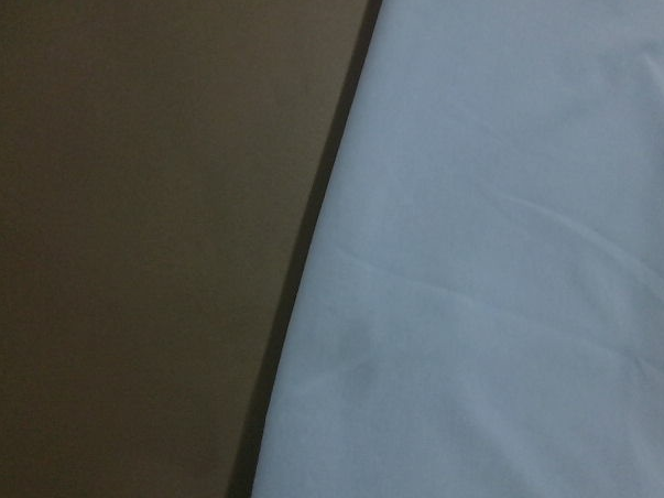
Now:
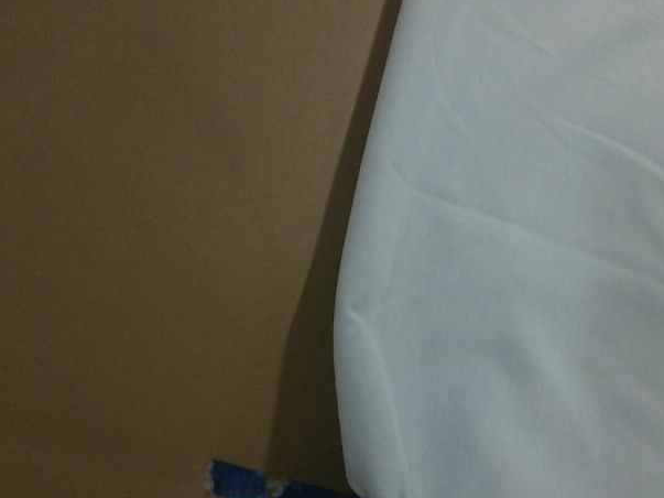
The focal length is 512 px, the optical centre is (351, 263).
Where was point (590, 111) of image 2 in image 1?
[532, 186]
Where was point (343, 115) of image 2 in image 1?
[299, 198]
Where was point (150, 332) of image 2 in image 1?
[115, 405]
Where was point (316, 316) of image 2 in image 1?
[271, 385]
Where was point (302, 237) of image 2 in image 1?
[259, 312]
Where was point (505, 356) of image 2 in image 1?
[448, 416]
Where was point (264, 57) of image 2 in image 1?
[228, 148]
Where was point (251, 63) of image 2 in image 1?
[215, 154]
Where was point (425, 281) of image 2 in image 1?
[373, 349]
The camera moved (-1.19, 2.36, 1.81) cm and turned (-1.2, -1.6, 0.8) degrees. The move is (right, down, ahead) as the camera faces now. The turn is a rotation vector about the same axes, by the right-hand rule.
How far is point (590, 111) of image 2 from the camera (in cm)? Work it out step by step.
Match in image 1: (532, 186)
Lens distortion: small
With the camera's turn undone = (532, 186) rotated by (1.2, 1.6, -0.8) degrees = (548, 171)
Parallax in y = 171 − 111 = 60 px
Pixels from centre = 171 − 263 = -92 px
Depth = (focal length × move down − pixels from centre × move ahead) / parallax = (512 × 2.36 − (-92) × 1.81) / 60 = (1208.32 − (-166.52)) / 60 = 1374.84 / 60 = 22.9 cm
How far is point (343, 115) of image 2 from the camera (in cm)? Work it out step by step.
Match in image 1: (299, 198)
Lens distortion: small
With the camera's turn undone = (299, 198) rotated by (1.2, 1.6, -0.8) degrees = (312, 188)
Parallax in y = 188 − 115 = 73 px
Pixels from centre = 188 − 263 = -75 px
Depth = (focal length × move down − pixels from centre × move ahead) / parallax = (512 × 2.36 − (-75) × 1.81) / 73 = (1208.32 − (-135.75)) / 73 = 1344.07 / 73 = 18.4 cm
